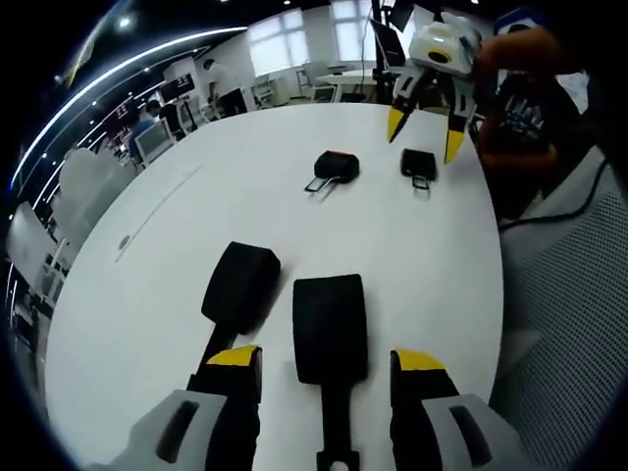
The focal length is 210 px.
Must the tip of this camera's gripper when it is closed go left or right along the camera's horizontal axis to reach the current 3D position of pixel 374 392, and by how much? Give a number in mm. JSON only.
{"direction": "right", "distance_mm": 32}

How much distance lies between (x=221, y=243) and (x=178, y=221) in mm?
118

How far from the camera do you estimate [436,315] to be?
138 millimetres

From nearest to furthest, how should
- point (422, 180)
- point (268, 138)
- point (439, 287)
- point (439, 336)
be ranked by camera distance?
point (439, 336)
point (439, 287)
point (422, 180)
point (268, 138)

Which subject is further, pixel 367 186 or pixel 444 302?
pixel 367 186

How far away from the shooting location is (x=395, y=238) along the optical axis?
18.6 centimetres

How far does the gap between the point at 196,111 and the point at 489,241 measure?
3006 mm

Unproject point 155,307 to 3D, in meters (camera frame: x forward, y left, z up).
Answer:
(0.171, 0.189, -0.066)

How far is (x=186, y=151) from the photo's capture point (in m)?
0.470

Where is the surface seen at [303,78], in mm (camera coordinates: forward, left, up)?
(2776, 338, 3083)

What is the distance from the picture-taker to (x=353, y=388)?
117mm

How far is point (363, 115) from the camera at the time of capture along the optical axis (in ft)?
1.341

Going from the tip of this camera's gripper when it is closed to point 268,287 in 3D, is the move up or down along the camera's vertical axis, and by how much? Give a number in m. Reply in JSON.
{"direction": "up", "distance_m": 0.028}

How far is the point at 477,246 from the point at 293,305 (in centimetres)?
18.2

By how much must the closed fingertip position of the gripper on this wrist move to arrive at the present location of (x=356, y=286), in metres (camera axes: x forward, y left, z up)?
(0.017, -0.019, 0.035)

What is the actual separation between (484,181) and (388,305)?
0.249 metres

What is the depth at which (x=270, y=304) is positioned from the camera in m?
0.163

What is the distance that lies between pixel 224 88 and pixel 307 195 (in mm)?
3415

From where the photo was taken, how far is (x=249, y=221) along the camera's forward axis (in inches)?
8.93

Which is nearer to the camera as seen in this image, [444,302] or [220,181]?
[444,302]

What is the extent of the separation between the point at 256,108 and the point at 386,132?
341.5 cm

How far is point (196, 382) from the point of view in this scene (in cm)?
6.0

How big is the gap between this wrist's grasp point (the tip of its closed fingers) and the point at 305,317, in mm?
23

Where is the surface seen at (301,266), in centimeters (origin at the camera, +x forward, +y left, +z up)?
(18.2, 1.8, -1.5)

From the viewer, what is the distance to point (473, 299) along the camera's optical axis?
0.453 feet

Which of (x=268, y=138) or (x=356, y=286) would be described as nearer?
(x=356, y=286)

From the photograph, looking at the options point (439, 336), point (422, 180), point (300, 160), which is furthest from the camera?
point (300, 160)
